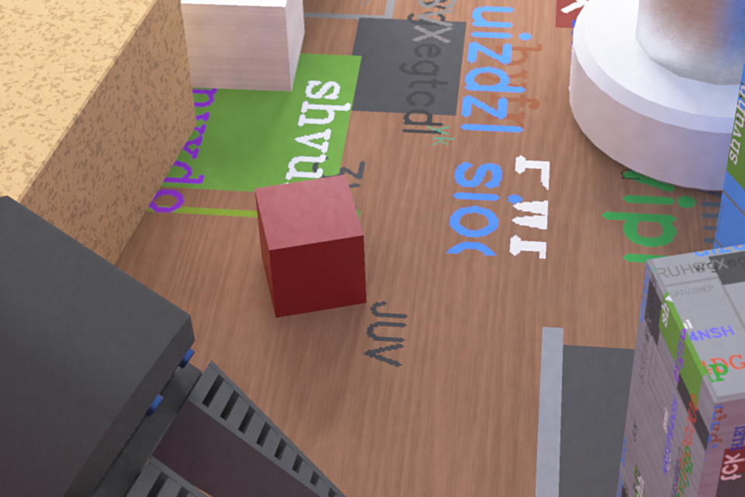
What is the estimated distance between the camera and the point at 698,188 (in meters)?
0.58

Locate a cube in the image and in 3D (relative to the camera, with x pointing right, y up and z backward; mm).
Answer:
(311, 245), at (-20, 1, -524)

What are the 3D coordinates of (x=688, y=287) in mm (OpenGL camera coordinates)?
(61, -8, -301)

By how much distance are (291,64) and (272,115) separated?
0.93 inches

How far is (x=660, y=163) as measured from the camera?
1.901 feet

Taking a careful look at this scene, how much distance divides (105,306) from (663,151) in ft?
0.95

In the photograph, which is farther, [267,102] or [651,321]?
[267,102]

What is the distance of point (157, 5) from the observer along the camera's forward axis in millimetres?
560

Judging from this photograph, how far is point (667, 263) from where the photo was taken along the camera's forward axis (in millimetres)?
306

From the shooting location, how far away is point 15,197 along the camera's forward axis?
481mm

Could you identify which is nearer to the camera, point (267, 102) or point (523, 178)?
point (523, 178)

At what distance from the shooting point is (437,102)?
62.9 cm

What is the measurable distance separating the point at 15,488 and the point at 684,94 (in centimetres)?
34.1

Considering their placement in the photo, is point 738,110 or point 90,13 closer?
point 738,110

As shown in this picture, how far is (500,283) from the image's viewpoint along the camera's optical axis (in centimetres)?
55.2

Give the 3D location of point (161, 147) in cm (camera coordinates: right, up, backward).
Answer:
(-7.9, 3.8, -58.9)

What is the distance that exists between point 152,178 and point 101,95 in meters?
0.06

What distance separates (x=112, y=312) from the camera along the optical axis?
340 millimetres
